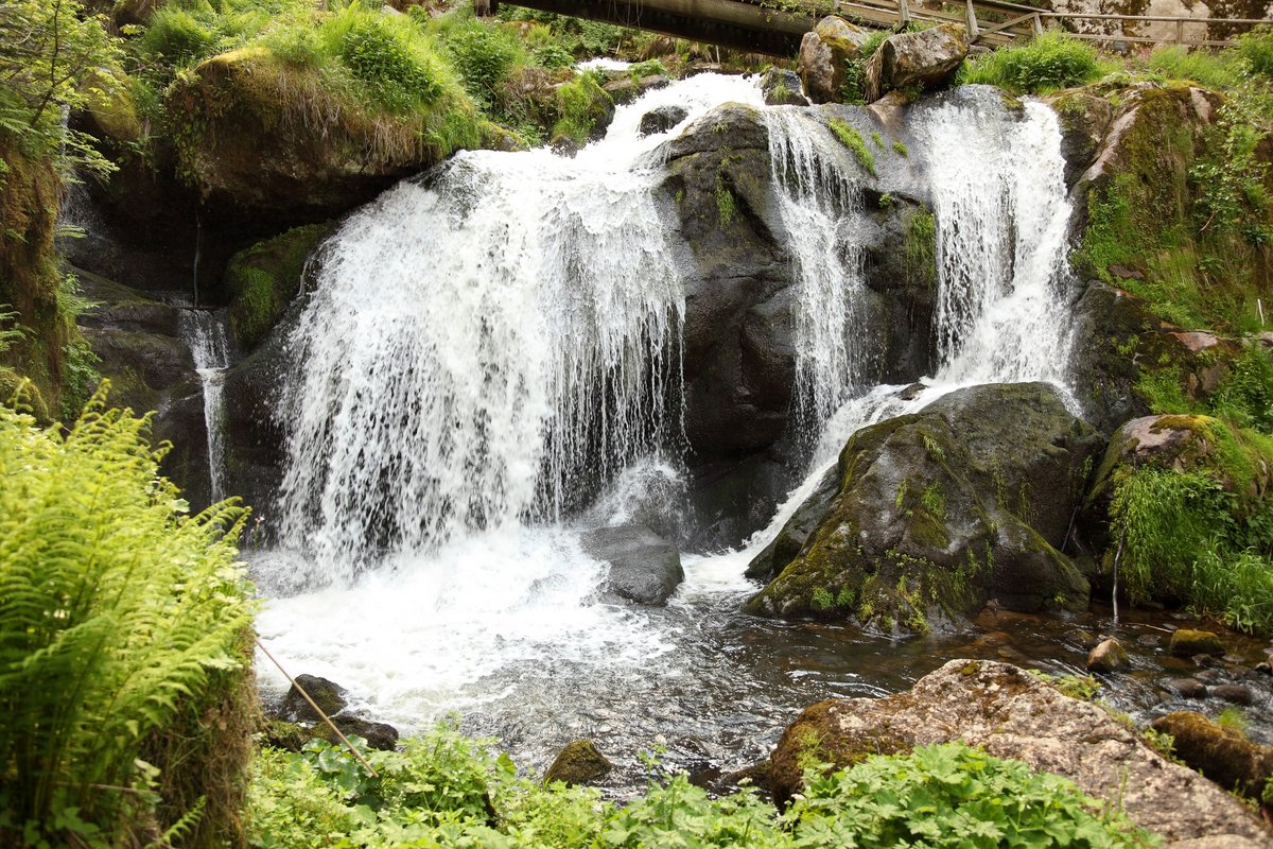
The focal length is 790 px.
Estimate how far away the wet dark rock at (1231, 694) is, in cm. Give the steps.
Opposite edges: (1210, 687), (1254, 698)
Physical span ≈ 35.7 cm
Span in pixels = √((1254 - 1210)² + (698 - 687)²) = 45 px
Depth = focal length × physical span / span in pixels = 790 × 35.7 / 45 = 626.7 cm
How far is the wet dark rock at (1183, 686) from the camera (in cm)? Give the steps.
Opposite edges: (1165, 688), (1206, 688)
Physical span ≈ 33.1 cm
Span in pixels = 1206 - 1165 = 41 px
Depth = focal length × physical span / span in pixels = 790 × 33.1 / 41 = 637.8 cm
